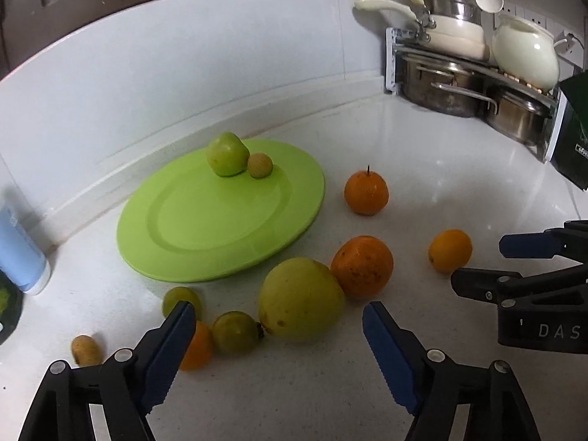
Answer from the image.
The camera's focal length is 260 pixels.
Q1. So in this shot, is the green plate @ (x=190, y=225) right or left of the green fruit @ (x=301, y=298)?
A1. left

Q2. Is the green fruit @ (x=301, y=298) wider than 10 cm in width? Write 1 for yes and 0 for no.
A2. 0

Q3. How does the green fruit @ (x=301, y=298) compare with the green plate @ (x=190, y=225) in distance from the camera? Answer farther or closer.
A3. closer

